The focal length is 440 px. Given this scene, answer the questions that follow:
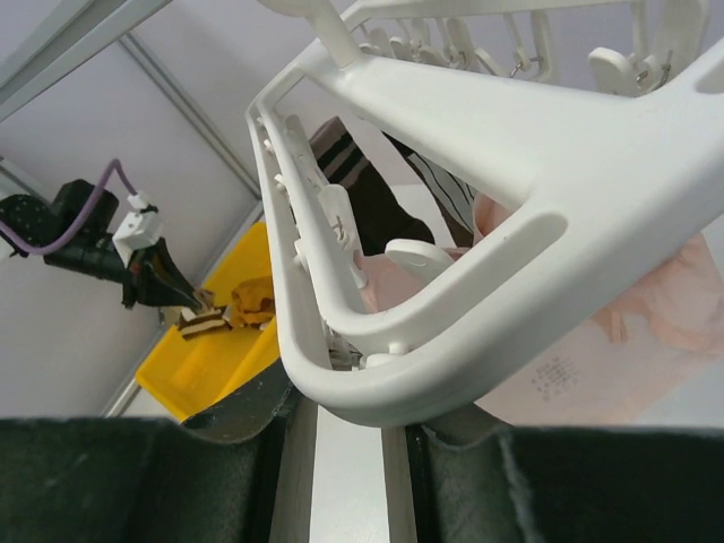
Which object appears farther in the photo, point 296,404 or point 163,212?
point 163,212

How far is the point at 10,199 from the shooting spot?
52.4 cm

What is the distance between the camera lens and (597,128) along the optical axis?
0.324 feet

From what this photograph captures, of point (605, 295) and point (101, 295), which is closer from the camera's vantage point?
point (605, 295)

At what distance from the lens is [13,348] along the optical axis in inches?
29.21

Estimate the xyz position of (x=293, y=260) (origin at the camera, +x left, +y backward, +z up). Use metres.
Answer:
(0.021, -0.135, 0.004)

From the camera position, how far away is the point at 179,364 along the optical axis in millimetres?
826

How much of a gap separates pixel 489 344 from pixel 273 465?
42mm

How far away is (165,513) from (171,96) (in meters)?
1.028

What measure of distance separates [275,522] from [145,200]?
581 millimetres

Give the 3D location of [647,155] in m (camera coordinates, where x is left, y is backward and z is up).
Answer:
(-0.056, -0.085, 0.023)

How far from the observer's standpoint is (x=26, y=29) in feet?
2.368

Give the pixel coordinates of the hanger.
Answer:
(475, 126)

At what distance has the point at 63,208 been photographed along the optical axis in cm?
56.7

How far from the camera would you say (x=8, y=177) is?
2.250ft

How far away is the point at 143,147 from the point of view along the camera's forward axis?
885 mm

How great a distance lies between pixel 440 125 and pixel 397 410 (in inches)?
3.94

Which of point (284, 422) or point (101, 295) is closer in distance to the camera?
point (284, 422)
